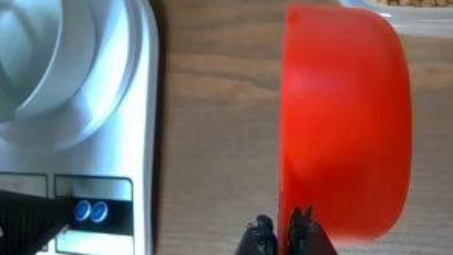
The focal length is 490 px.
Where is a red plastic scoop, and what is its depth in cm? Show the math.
Pixel: (346, 97)
Endpoints: (344, 241), (348, 9)
Span in the image = sqrt((348 - 344)^2 + (241 - 9)^2) = 232 px
Actual span ≈ 5.5 cm
Depth = focal length * actual span / span in the image = 490 * 5.5 / 232 = 11.6 cm
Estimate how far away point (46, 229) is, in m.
0.315
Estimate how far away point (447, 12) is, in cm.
21.8
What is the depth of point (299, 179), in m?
0.105
